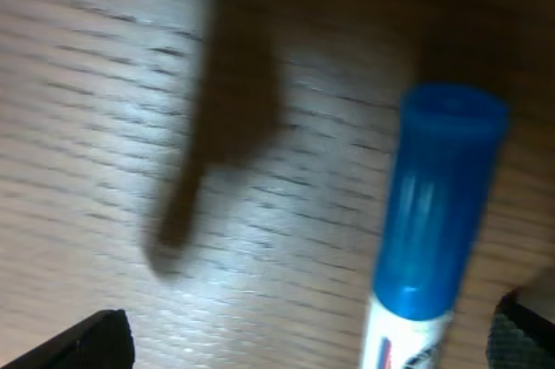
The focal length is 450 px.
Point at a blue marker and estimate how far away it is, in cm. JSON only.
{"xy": [454, 117], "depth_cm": 5.8}
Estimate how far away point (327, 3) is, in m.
0.064
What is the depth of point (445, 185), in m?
0.062
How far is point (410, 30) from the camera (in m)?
0.064
